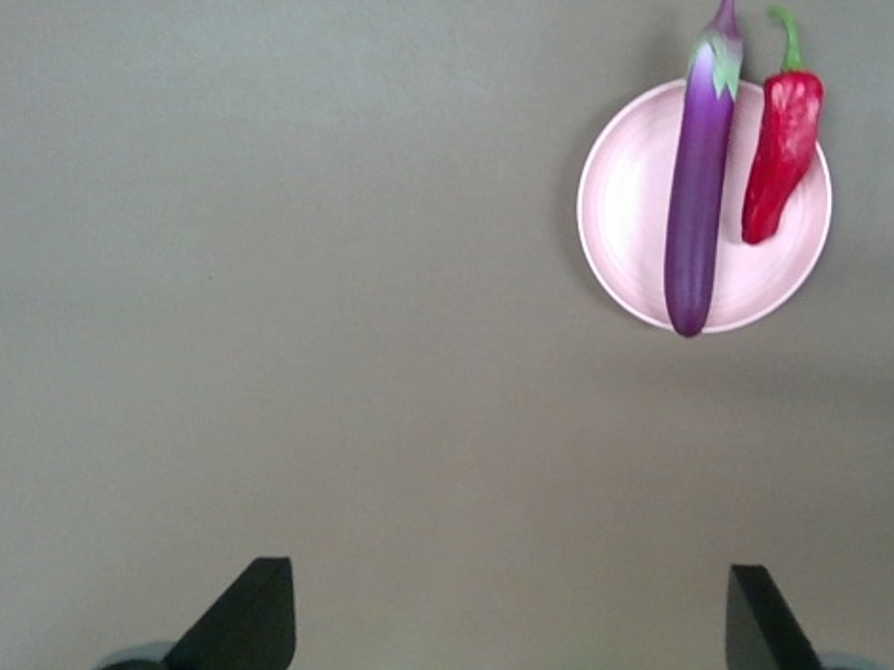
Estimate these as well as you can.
The sideways correction needed to align the end effector with the purple eggplant at pixel (693, 223) is 0.111 metres right.
The along-axis distance from the fingertips to the purple eggplant at pixel (693, 223) works out to 0.397 metres.
